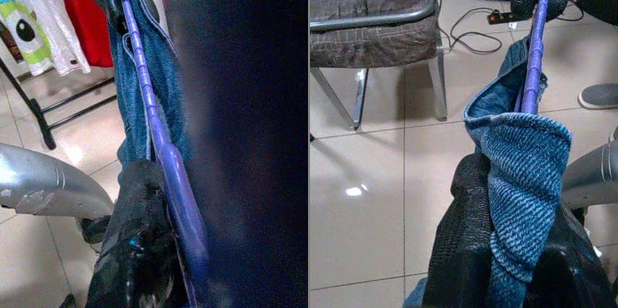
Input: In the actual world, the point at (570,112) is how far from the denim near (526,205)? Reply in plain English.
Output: Straight-line distance, the point at (570,112) to the denim near (526,205): 1159 mm.
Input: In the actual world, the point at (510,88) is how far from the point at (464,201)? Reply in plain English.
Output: Straight-line distance, the point at (510,88) to the point at (464,201): 74 mm.
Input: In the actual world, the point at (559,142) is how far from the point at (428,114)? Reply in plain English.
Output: Straight-line distance, the point at (559,142) to the point at (428,114): 1083 mm.
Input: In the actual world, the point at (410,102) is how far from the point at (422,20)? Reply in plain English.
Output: Straight-line distance, the point at (410,102) to the point at (422,20): 429 mm.
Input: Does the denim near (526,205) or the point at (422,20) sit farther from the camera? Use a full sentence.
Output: Ranking the denim near (526,205) and the point at (422,20) by depth, the farther comes out as the point at (422,20).
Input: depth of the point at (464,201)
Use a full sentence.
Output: The point at (464,201) sits 66 mm from the camera.
